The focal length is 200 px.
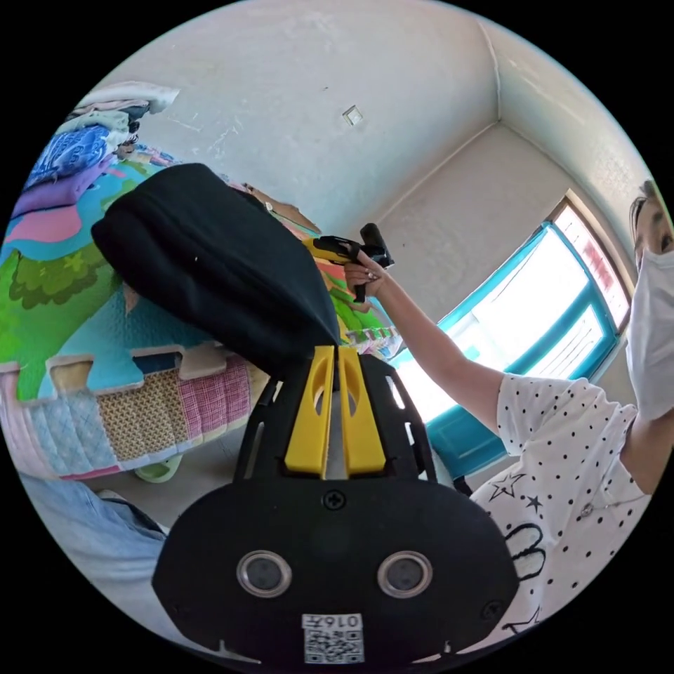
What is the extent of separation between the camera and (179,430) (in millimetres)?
160

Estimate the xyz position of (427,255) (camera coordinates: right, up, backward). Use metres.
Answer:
(0.954, 0.927, -1.860)

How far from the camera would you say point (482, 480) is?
177.0 cm

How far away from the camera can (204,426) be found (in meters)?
0.19

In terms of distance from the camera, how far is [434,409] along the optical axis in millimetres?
2216

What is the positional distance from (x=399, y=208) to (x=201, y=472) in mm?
2773

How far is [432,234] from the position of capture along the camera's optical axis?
179.0 cm

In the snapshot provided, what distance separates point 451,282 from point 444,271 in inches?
5.28

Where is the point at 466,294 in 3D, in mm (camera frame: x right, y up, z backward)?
(1315, 486, -1730)

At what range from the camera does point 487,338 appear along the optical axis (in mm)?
1884

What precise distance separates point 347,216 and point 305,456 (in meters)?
2.11

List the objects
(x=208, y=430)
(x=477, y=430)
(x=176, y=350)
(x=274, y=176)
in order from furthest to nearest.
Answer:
(x=477, y=430)
(x=274, y=176)
(x=208, y=430)
(x=176, y=350)

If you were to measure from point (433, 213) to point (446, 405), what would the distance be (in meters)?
2.25

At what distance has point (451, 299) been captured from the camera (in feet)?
5.94

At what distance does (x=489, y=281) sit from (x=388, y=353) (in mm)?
1829

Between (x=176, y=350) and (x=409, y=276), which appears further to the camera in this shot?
(x=409, y=276)

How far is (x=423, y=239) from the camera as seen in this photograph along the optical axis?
6.069 ft

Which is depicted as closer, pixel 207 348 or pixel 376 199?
pixel 207 348

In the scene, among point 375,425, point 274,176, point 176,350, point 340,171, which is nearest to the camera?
point 375,425

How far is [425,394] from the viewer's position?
2277 mm

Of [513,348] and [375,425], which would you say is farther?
[513,348]

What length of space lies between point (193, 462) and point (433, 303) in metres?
2.26

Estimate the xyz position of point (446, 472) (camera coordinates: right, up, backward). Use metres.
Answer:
(1.457, -1.743, -2.051)
